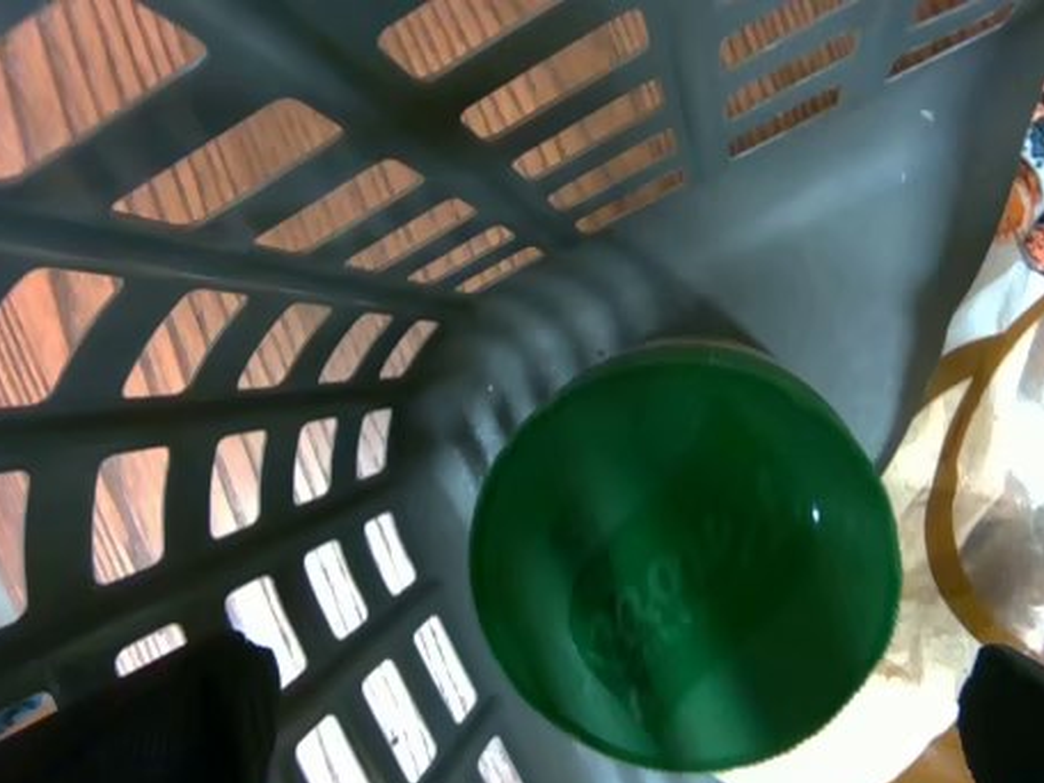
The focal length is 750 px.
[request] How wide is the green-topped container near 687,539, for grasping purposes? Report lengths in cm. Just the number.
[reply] 6.4
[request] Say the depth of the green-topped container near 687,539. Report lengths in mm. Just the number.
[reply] 113
